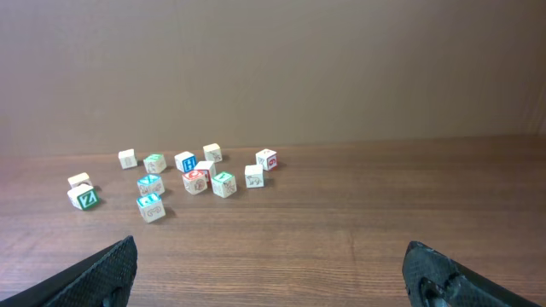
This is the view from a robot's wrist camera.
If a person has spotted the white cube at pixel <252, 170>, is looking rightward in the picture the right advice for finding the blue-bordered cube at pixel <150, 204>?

No

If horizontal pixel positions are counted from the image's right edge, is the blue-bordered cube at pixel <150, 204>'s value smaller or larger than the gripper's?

Larger

